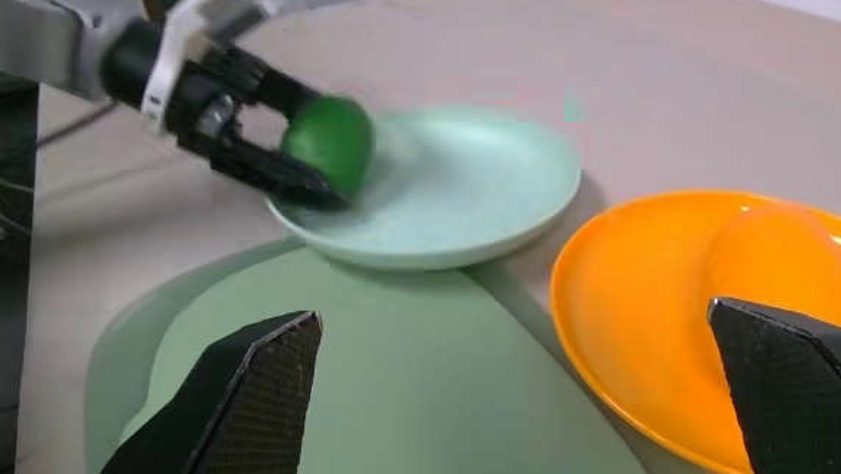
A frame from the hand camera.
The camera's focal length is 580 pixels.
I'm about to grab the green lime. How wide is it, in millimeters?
~50 millimeters
